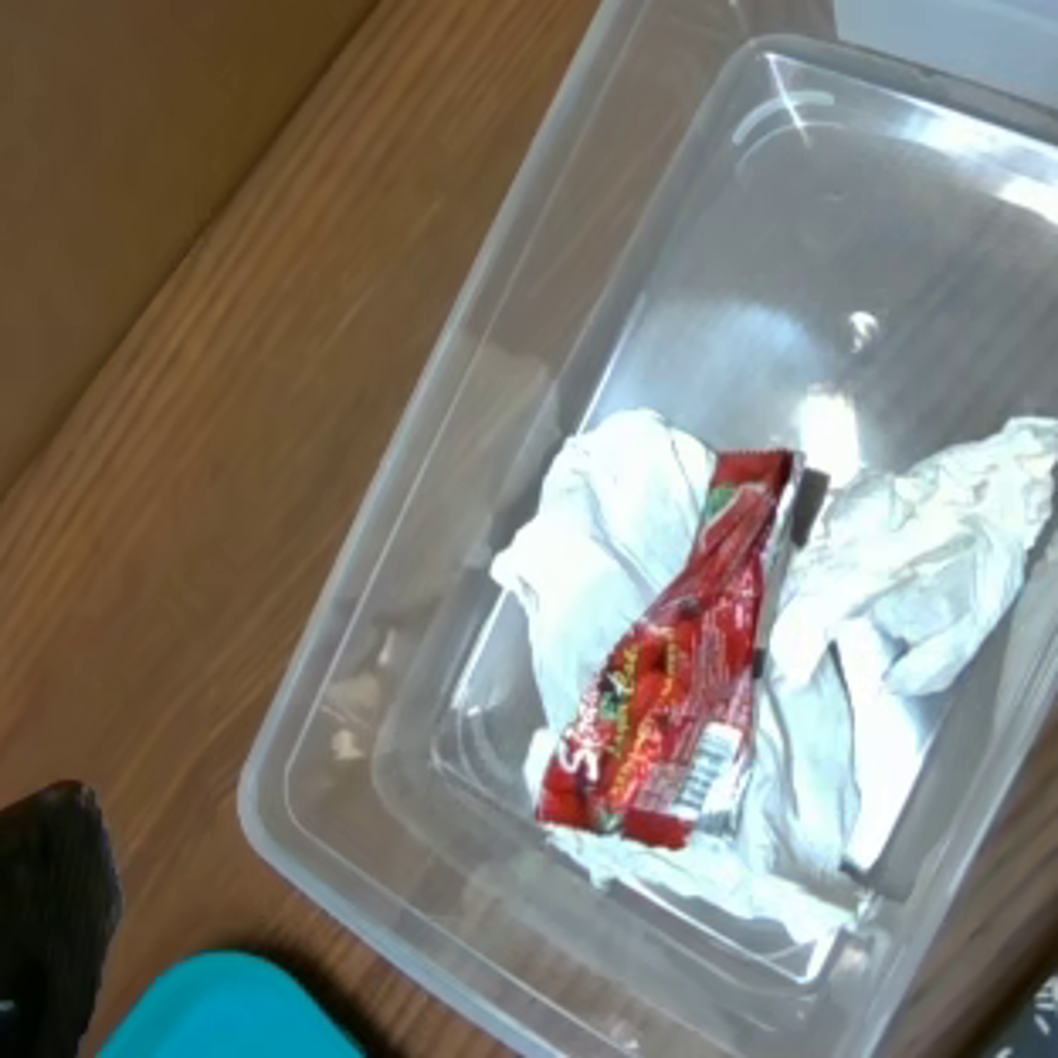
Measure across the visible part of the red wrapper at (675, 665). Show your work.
Physical size ≈ 12.5 cm
Opposite edges: (627, 835), (735, 457)
Size in the image = √((735 - 627)² + (835 - 457)²) = 393 px
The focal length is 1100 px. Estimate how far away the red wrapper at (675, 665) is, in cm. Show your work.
Depth = focal length × physical size / size in the image = 1100 × 12.5 / 393 = 35.0 cm
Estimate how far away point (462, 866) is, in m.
0.395
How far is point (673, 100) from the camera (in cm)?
37.3
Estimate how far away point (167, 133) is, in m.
0.427
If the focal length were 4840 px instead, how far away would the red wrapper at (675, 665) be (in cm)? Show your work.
Depth = focal length × physical size / size in the image = 4840 × 12.5 / 393 = 153.9 cm
